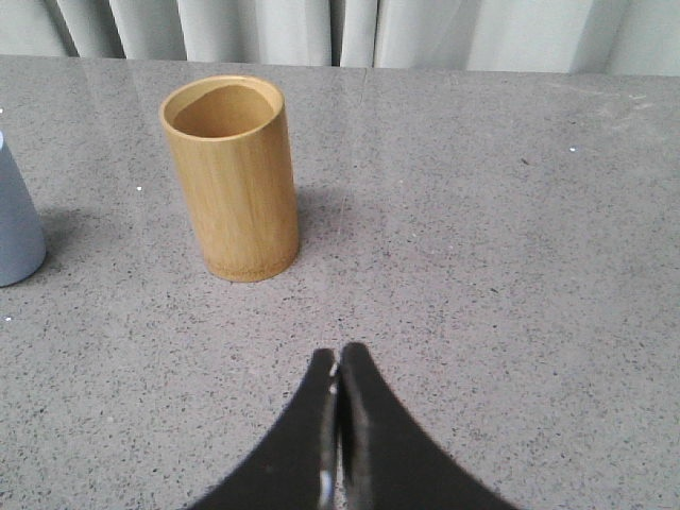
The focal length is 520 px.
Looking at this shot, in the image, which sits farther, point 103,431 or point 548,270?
point 548,270

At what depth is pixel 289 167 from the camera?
0.361 metres

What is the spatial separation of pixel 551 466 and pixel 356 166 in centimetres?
30.3

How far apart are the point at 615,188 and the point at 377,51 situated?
32.6cm

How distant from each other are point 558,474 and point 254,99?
296 mm

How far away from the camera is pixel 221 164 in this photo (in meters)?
0.314

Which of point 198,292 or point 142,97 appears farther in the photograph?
point 142,97

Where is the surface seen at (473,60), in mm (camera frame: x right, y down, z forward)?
(173, -232, 667)

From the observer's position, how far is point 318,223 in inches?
17.32

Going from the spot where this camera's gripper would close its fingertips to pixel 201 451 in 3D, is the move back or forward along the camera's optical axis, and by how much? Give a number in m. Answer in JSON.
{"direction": "forward", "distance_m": 0.186}

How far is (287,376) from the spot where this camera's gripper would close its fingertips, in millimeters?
228

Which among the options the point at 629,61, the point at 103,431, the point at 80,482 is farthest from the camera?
the point at 629,61

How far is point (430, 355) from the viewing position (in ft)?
1.135

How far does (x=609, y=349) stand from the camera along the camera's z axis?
1.140 ft

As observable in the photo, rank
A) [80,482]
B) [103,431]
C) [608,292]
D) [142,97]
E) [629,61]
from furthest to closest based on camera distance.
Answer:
[629,61] > [142,97] > [608,292] > [103,431] > [80,482]

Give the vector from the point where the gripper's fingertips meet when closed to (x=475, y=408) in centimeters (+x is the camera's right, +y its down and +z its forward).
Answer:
(8.1, 6.9, 20.2)

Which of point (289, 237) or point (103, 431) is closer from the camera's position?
point (103, 431)

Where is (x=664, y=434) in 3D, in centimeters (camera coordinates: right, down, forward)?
(19.0, 11.1, 30.5)

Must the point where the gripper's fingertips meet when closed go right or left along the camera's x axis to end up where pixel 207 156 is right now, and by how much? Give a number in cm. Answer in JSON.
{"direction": "left", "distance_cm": 7.9}

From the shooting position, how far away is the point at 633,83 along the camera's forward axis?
603mm

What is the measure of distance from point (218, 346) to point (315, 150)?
23.9 centimetres

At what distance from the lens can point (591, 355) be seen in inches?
13.54

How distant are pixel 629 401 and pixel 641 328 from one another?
6.1 centimetres

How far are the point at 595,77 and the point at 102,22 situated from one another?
0.608 m

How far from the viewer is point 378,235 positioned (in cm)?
43.0

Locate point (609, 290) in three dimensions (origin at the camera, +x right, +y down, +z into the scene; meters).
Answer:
(0.198, 0.035, 0.383)

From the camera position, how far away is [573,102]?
574 mm
